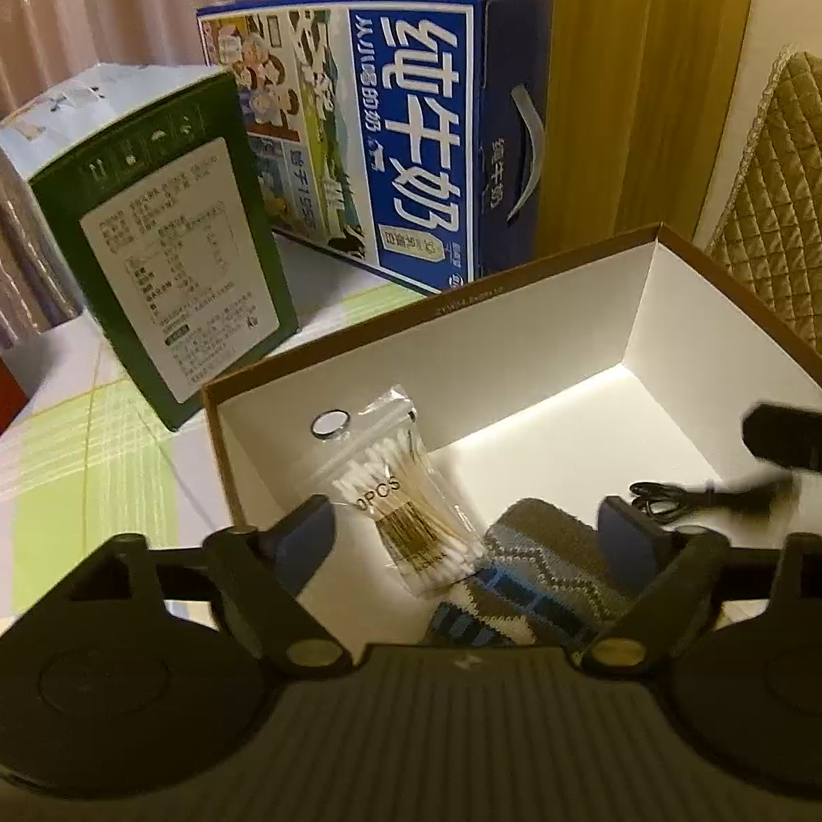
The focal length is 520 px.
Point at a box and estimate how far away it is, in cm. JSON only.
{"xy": [537, 347], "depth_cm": 28.7}
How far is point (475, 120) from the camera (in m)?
0.268
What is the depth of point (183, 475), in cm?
29.7
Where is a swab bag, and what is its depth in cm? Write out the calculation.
Pixel: (405, 493)
Endpoints: (343, 411), (441, 591)
Apparent span = √((441 - 343)² + (591 - 411)²) = 205 px
Physical span ≈ 9.9 cm
Depth = focal length × physical span / apparent span = 520 × 9.9 / 205 = 25.1 cm
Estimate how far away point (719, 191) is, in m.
0.698
